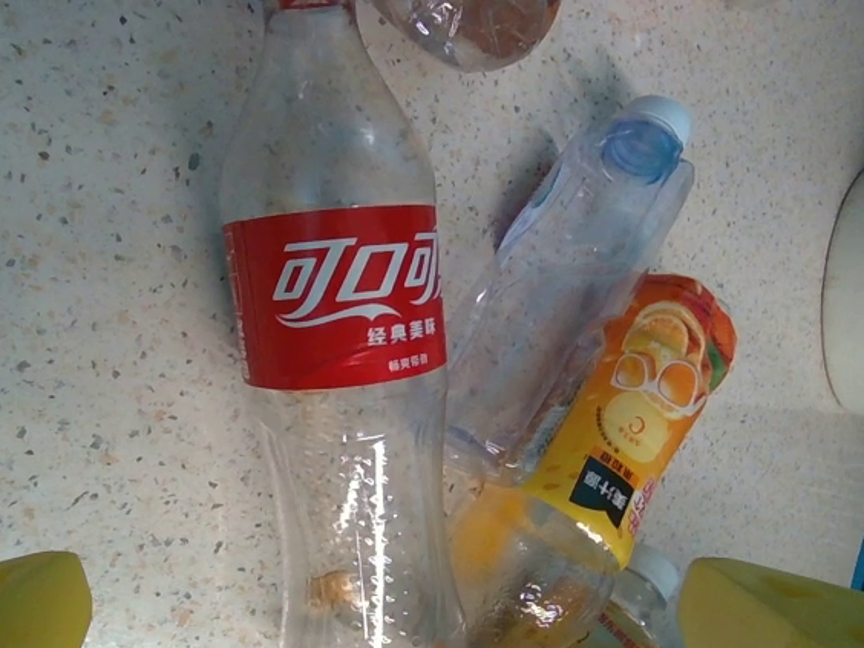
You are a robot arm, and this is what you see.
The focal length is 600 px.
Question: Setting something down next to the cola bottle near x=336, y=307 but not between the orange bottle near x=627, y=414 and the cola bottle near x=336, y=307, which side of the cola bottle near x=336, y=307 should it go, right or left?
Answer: left

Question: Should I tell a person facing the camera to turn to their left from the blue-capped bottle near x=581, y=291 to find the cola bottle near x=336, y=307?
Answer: no

